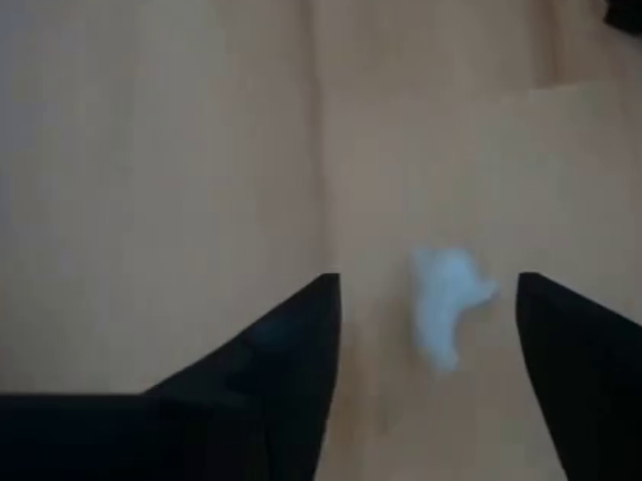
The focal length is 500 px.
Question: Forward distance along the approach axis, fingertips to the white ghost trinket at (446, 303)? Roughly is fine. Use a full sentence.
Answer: Along the tool axis, the white ghost trinket at (446, 303) sits beyond the tool tip by 0.03 m.

